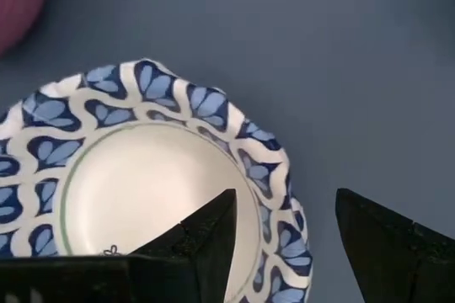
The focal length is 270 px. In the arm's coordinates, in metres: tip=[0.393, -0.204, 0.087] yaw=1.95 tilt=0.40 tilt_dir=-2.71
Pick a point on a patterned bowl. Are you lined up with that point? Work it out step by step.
Patterned bowl: pixel (127, 142)
Where the gripper would land: (285, 198)
Gap right in the image ≈ -0.100 m
Gap up in the image ≈ 0.031 m
Image right, in the arm's axes = (cos(yaw), sin(yaw)) = (cos(1.95), sin(1.95)) = (-0.370, 0.929)
Image up, in the arm's axes = (-sin(yaw), cos(yaw)) = (-0.929, -0.370)
Move = gap right × image right + gap up × image up = -0.100 × (-0.370, 0.929) + 0.031 × (-0.929, -0.370) = (0.008, -0.104) m
Goal = tip + move = (0.393, -0.204) + (0.008, -0.104) = (0.401, -0.308) m
Length of the move = √(0.008² + (-0.104)²) = 0.104 m
Lined up (within 0.02 m)? 0.104 ≥ 0.02, so no
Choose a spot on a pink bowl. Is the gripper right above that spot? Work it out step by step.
Pink bowl: pixel (8, 34)
Where the gripper would land: (285, 198)
Gap right in the image ≈ -0.161 m
Gap up in the image ≈ 0.094 m
Image right, in the arm's axes = (cos(yaw), sin(yaw)) = (cos(1.95), sin(1.95)) = (-0.370, 0.929)
Image up, in the arm's axes = (-sin(yaw), cos(yaw)) = (-0.929, -0.370)
Move = gap right × image right + gap up × image up = -0.161 × (-0.370, 0.929) + 0.094 × (-0.929, -0.370) = (-0.028, -0.184) m
Goal = tip + move = (0.393, -0.204) + (-0.028, -0.184) = (0.365, -0.388) m
Length of the move = √((-0.028)² + (-0.184)²) = 0.186 m
Lined up (within 0.02 m)? 0.186 ≥ 0.02, so no
